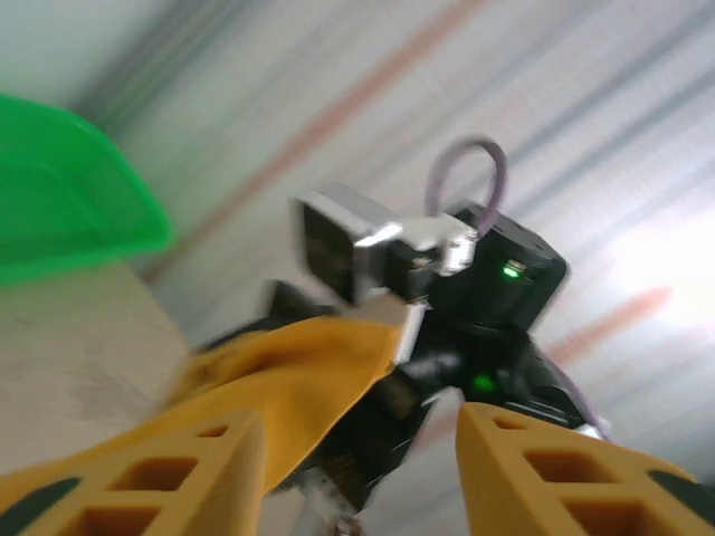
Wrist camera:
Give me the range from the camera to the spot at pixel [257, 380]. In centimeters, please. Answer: 16.4
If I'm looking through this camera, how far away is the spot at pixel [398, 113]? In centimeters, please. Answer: 68.1
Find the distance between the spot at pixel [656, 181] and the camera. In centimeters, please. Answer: 63.1
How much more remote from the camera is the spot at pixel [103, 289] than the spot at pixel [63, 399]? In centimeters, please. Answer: 15.1
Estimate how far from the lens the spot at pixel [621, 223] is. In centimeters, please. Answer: 64.8
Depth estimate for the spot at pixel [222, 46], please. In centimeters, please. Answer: 71.0
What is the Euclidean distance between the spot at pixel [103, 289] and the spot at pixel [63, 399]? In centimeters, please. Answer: 19.6
